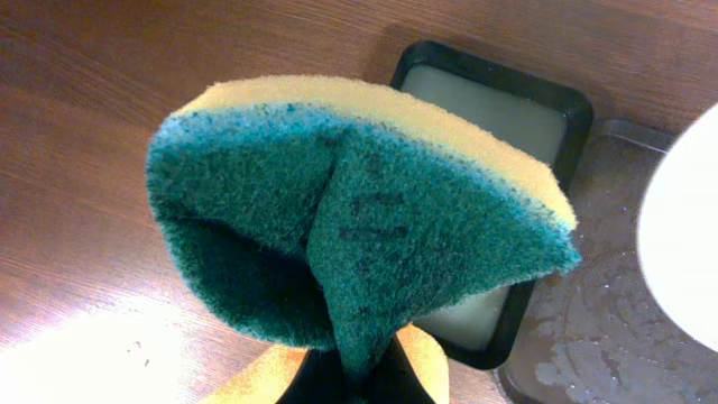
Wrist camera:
From this vantage point, how far off is the spot at [55, 147]? (Unit: inches) Answer in JSON.
=> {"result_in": 16.0}
what's the real distance the spot at [55, 147] to the spot at [541, 155]
(Unit: inches) Answer in JSON.
=> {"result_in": 20.9}
The spot at [559, 100] and the spot at [336, 199]: which of them is farther from the lens? Answer in JSON.
=> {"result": "spot at [559, 100]"}
